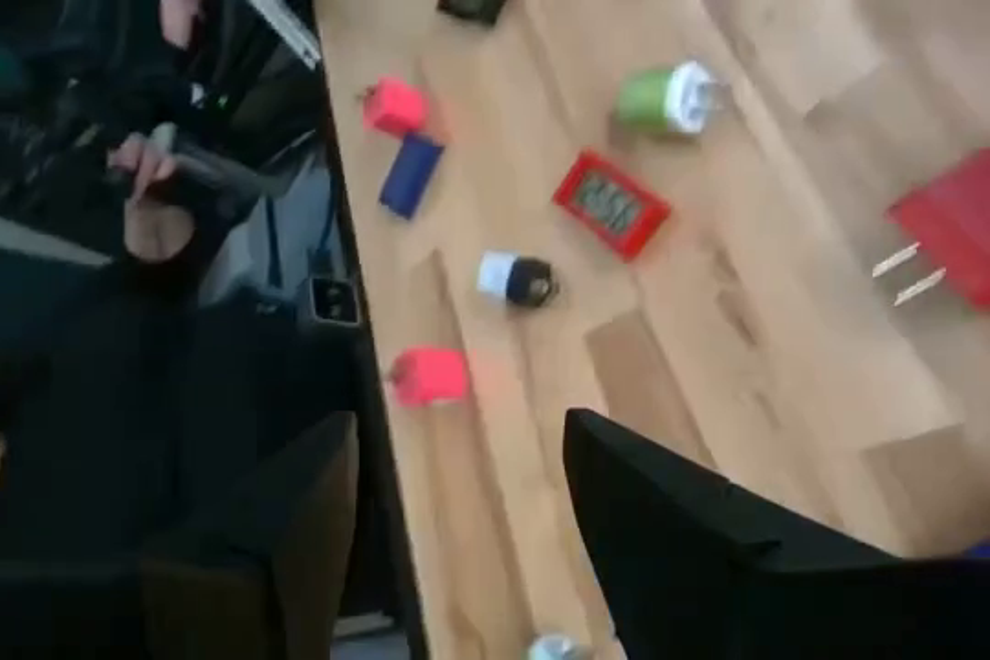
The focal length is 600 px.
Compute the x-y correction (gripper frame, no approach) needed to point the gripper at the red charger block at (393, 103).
It's 3.0 centimeters left and 5.8 centimeters up.
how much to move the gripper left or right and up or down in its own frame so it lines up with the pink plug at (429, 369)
Go 0.2 centimeters left and 10.7 centimeters down.
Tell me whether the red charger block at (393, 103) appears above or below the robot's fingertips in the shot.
In the shot, the red charger block at (393, 103) is above the robot's fingertips.
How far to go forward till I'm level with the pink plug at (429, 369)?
26.1 centimeters along the approach axis.
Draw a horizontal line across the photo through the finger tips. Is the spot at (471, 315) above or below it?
In the photo, the spot at (471, 315) is above the finger tips.
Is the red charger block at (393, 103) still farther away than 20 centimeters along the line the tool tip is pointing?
Yes.
